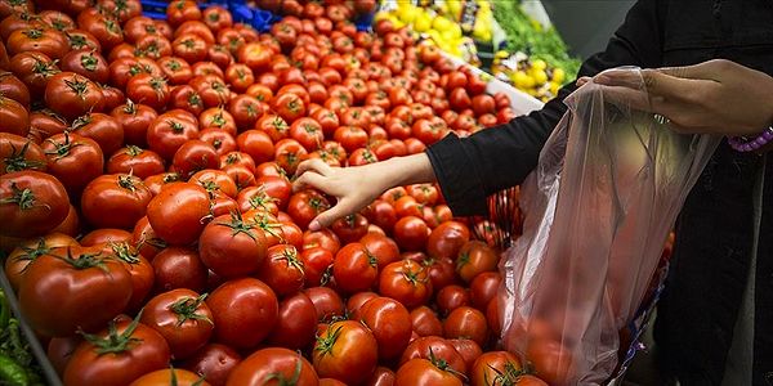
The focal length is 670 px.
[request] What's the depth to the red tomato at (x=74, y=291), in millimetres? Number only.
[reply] 461
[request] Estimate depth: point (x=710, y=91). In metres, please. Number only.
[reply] 0.499
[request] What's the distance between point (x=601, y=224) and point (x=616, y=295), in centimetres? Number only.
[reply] 8.1
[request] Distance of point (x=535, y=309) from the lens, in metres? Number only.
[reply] 0.616
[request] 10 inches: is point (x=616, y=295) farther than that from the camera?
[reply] yep
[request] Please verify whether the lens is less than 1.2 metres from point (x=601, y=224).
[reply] yep
